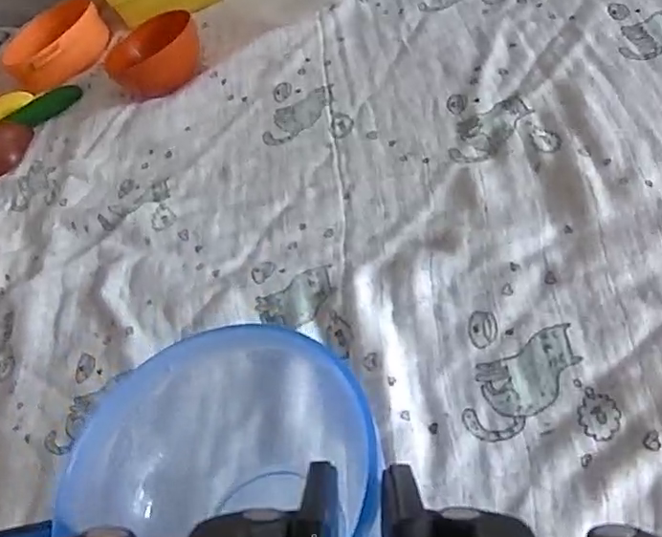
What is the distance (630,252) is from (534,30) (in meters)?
0.16

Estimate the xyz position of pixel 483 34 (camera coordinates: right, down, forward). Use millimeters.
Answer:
(81, -127, 364)

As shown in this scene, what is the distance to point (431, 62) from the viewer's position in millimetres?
365

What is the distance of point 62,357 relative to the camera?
32.7 centimetres

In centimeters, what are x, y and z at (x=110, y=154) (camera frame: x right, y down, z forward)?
(-13.7, -7.2, 42.5)

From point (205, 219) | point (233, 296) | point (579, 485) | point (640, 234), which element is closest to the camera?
point (579, 485)

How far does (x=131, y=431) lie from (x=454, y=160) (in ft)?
0.63

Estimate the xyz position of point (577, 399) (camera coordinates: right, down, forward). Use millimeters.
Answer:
(81, 43, 221)

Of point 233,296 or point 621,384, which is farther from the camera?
point 233,296

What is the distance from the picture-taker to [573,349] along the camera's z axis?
0.763 ft

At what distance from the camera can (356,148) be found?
0.34 m

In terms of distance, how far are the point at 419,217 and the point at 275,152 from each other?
101mm

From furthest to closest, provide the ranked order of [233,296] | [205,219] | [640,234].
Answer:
1. [205,219]
2. [233,296]
3. [640,234]

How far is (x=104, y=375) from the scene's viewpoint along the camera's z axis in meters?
0.31

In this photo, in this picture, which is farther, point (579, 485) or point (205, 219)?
point (205, 219)

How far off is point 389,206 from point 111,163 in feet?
0.65

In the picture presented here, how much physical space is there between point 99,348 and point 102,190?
12.4 cm

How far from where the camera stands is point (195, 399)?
0.608ft

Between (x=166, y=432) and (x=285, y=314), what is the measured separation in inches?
4.38

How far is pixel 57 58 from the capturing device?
507mm

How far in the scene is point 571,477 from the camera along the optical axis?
0.673ft

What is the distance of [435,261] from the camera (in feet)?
0.91
